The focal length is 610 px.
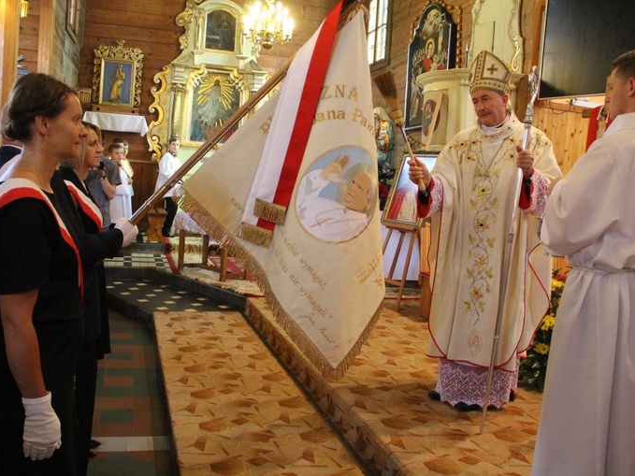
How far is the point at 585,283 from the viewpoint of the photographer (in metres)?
2.02

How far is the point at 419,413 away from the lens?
3.06 metres

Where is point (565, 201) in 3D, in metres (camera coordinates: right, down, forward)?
(0.82, -0.12, 2.00)

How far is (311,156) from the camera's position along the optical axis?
2.66 meters

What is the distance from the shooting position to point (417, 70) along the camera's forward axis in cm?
916

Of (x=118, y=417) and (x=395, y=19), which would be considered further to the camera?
(x=395, y=19)

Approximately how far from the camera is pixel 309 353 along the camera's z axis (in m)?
2.69

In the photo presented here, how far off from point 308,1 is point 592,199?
12.1m

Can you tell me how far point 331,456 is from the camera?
2.81 m

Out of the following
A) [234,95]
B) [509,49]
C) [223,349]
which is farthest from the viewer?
[234,95]

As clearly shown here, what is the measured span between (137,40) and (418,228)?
868 cm

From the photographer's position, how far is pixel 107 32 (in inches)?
464

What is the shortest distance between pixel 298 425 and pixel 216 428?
1.40 feet

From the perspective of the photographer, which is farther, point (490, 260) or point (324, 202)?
point (490, 260)

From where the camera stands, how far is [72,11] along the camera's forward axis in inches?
392

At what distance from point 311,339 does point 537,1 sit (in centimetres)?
483

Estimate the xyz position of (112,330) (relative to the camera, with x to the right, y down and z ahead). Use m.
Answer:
(-1.84, 0.83, 5.45)

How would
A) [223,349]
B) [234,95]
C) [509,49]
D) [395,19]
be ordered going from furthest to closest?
[234,95]
[395,19]
[509,49]
[223,349]

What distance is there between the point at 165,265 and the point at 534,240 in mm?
5741

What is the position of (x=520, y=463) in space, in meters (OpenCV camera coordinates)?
(0.85, 0.95, 2.56)

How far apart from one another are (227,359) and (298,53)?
2.28 m

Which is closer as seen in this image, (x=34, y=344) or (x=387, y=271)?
(x=34, y=344)

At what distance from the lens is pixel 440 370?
10.7 ft
